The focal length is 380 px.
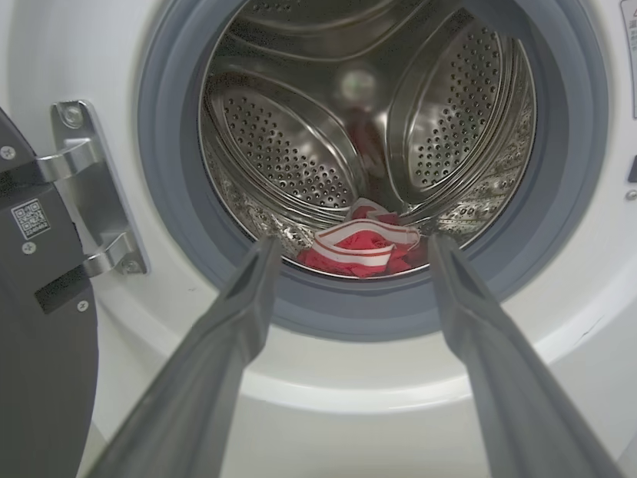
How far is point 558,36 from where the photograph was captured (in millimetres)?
219

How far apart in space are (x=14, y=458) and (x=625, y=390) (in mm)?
529

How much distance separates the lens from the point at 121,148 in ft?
0.95

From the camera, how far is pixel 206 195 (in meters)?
0.35

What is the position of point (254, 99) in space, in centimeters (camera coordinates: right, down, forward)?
(-10.8, -23.7, 65.1)

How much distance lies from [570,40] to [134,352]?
1.422ft

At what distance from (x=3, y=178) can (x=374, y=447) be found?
42.2 centimetres

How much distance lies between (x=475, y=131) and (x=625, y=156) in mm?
425

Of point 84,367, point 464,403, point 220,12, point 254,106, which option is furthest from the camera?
point 254,106

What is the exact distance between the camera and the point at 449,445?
430 mm

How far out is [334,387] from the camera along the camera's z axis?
41.0 centimetres

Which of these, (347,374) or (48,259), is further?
(347,374)

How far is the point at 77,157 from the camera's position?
0.27 m

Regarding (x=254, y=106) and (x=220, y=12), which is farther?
(x=254, y=106)

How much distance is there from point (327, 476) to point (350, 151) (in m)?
0.49

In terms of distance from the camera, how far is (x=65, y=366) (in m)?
0.29

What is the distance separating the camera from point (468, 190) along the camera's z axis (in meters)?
0.67

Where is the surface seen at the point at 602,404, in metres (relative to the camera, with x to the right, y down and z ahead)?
(0.308, 0.182, 0.381)

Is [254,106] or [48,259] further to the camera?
[254,106]

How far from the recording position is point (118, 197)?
1.005 ft

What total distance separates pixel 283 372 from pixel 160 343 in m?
0.12

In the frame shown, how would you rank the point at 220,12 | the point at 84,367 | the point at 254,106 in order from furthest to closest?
1. the point at 254,106
2. the point at 84,367
3. the point at 220,12

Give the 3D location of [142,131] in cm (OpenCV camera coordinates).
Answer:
(-12.4, -7.6, 28.0)
